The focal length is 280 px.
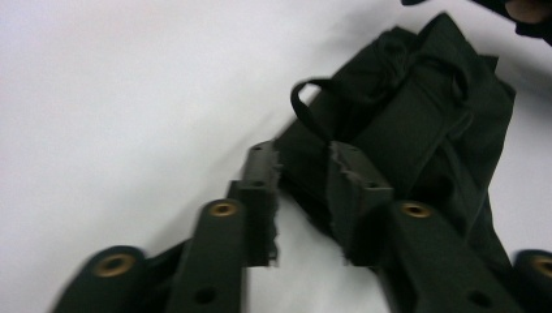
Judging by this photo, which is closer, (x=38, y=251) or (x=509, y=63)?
(x=38, y=251)

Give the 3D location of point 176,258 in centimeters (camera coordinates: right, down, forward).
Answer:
(-2.3, 2.4, 6.5)

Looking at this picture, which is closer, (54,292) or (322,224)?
(54,292)

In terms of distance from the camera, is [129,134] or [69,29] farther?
[69,29]

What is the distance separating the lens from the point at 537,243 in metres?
0.18

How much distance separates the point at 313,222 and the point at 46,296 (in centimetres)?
12.6

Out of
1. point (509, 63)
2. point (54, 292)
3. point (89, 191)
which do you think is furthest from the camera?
point (509, 63)

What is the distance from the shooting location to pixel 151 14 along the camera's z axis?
228 mm

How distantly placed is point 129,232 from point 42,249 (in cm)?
3.6

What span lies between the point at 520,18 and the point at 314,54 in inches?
6.70

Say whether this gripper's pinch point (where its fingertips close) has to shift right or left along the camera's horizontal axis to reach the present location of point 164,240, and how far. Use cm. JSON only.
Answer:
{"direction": "left", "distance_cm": 6.5}

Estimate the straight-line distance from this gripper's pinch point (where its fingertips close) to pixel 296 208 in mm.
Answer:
54

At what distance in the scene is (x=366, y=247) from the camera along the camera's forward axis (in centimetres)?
7.8

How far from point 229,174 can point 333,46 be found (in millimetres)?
160

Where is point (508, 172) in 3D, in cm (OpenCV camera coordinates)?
(17.5, 1.3, 20.9)

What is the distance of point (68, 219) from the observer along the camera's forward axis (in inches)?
5.30

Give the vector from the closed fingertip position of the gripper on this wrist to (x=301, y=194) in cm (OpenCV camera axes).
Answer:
(0.5, 1.6, 4.9)

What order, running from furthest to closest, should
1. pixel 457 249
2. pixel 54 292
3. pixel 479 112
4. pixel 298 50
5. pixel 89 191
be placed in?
pixel 298 50
pixel 479 112
pixel 89 191
pixel 54 292
pixel 457 249

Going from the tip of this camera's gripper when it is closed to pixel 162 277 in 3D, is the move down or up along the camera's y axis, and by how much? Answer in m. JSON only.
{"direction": "down", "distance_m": 0.020}

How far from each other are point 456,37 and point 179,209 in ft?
0.68

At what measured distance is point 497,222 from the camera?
0.18m

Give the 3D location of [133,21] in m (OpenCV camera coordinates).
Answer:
(-0.111, -0.105, 0.219)

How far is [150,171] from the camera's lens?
0.513ft

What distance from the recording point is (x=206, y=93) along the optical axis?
19.5cm

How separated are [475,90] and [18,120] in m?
0.28

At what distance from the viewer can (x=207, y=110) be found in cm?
18.8

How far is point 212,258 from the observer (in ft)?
0.18
